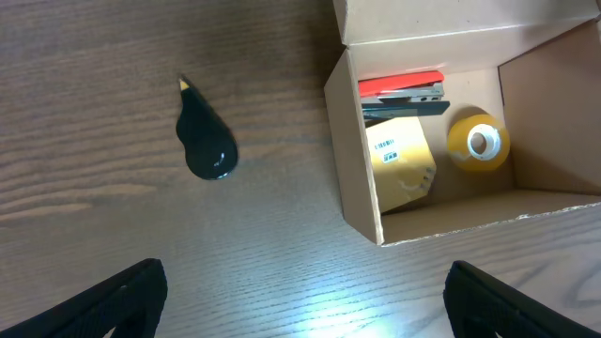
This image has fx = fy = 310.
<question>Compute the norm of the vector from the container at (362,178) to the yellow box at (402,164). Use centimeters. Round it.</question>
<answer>9 cm</answer>
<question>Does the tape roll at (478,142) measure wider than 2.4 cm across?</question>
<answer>yes</answer>
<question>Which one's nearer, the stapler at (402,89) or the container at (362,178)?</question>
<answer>the container</answer>
